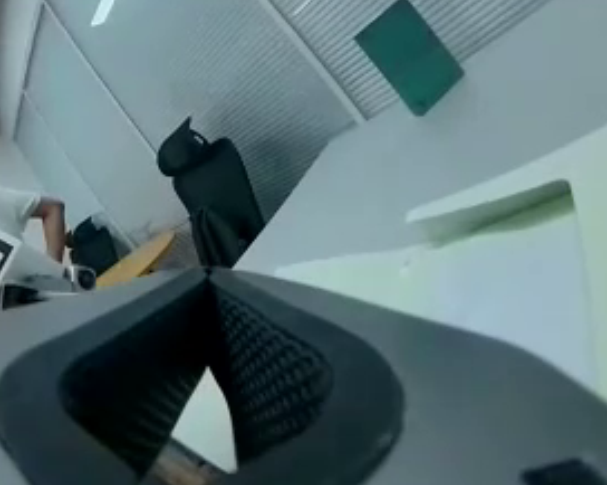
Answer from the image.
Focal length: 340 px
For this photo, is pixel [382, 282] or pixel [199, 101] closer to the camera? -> pixel [382, 282]
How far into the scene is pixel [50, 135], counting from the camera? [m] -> roughly 2.30 m
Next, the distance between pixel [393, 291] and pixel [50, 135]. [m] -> roughly 3.06 m
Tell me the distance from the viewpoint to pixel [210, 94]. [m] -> roughly 1.34 m
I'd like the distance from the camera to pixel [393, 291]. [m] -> roughly 0.45 m
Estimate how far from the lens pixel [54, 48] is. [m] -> roughly 1.55 m
